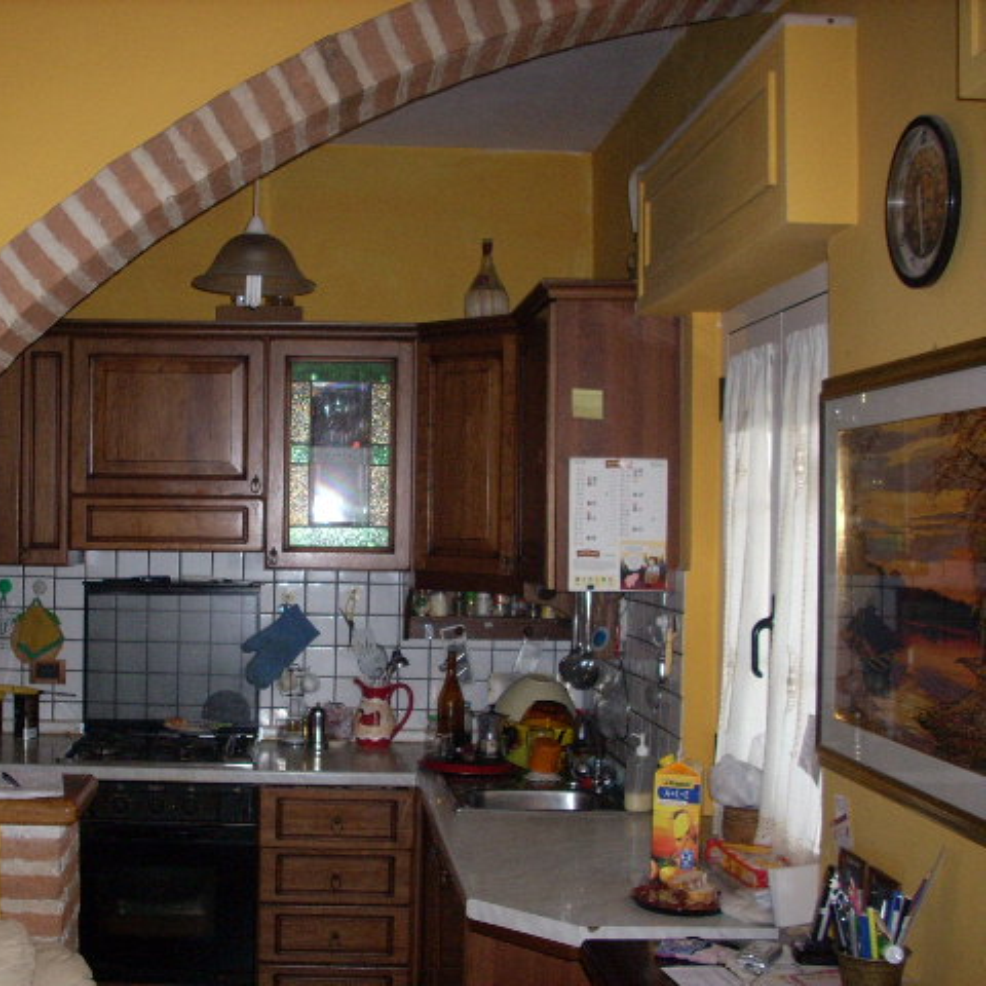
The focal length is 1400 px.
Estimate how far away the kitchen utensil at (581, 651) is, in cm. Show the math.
Endpoints: (580, 592), (580, 690)
Actual span ≈ 29.1 cm
Span in pixels = 690 − 592 = 98 px
Depth = focal length × actual span ÷ span in pixels = 1400 × 29.1 ÷ 98 = 415.7 cm
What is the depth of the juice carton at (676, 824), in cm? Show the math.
Endpoints: (670, 756), (664, 878)
Actual span ≈ 25.3 cm
Span in pixels = √((670 − 664)² + (878 − 756)²) = 122 px
Depth = focal length × actual span ÷ span in pixels = 1400 × 25.3 ÷ 122 = 290.3 cm
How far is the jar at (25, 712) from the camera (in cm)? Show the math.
Endpoints: (25, 686), (25, 739)
Actual span ≈ 17.2 cm
Span in pixels = 739 − 686 = 53 px
Depth = focal length × actual span ÷ span in pixels = 1400 × 17.2 ÷ 53 = 454.3 cm
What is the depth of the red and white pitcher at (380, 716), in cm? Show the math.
Endpoints: (383, 683), (383, 746)
Actual span ≈ 20.1 cm
Span in pixels = 746 − 683 = 63 px
Depth = focal length × actual span ÷ span in pixels = 1400 × 20.1 ÷ 63 = 446.7 cm
